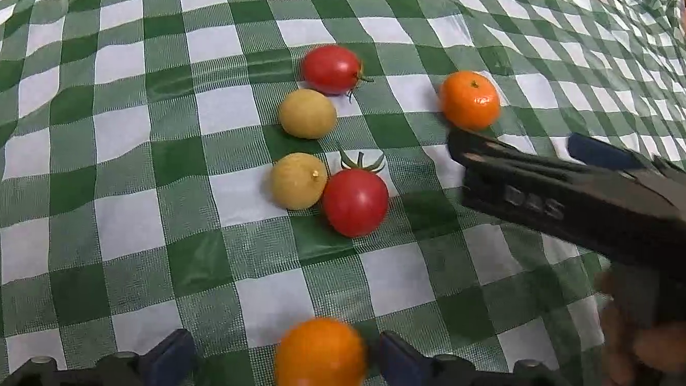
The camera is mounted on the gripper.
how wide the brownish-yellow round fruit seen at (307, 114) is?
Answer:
30 millimetres, roughly.
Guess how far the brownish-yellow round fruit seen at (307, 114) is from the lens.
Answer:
Depth: 188 millimetres.
